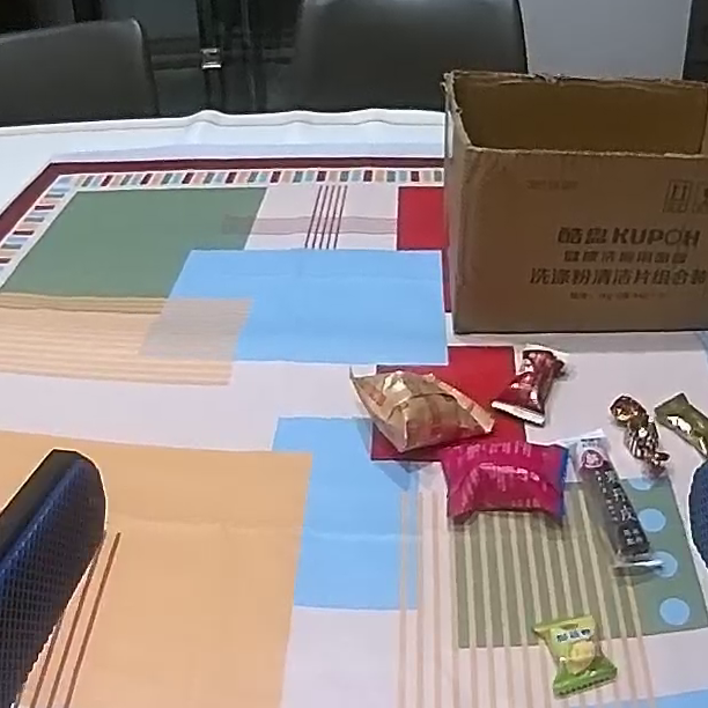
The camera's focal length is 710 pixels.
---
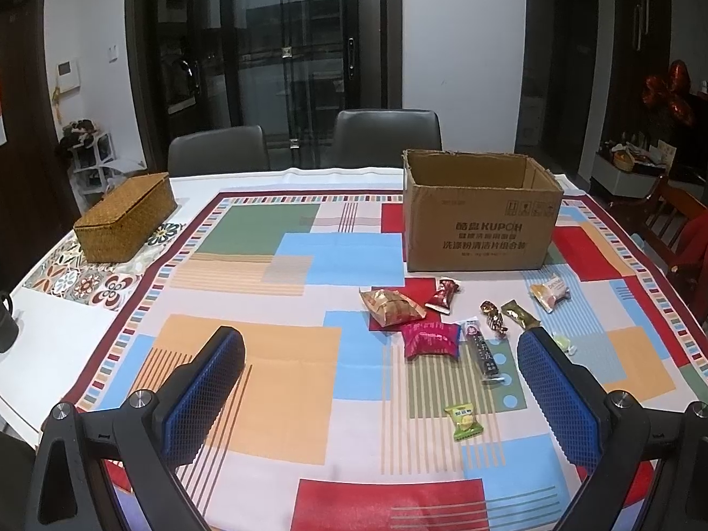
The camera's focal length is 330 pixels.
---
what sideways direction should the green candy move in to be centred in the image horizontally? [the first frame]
left
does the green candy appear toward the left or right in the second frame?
right
